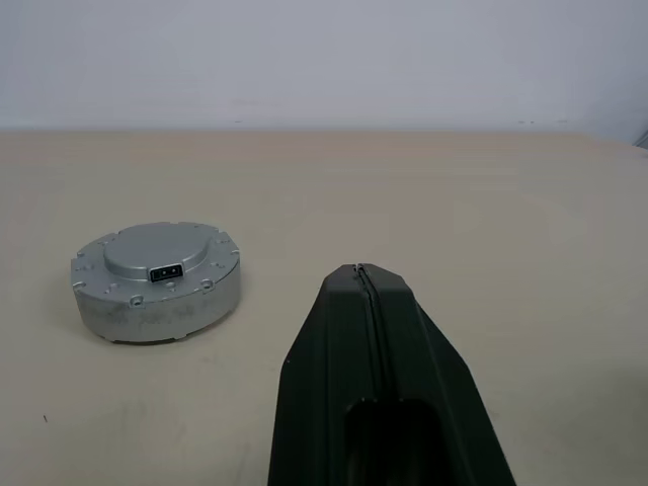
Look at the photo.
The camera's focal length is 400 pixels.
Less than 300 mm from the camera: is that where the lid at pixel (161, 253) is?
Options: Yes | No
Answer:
Yes
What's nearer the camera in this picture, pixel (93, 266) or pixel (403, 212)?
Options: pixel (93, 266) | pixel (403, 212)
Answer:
pixel (93, 266)
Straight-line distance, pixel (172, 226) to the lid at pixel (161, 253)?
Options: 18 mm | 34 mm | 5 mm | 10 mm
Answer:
34 mm
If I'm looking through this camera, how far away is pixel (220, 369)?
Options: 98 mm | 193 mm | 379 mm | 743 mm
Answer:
193 mm
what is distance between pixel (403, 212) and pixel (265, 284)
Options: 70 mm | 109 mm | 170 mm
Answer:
170 mm
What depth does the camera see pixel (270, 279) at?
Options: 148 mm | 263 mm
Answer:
263 mm
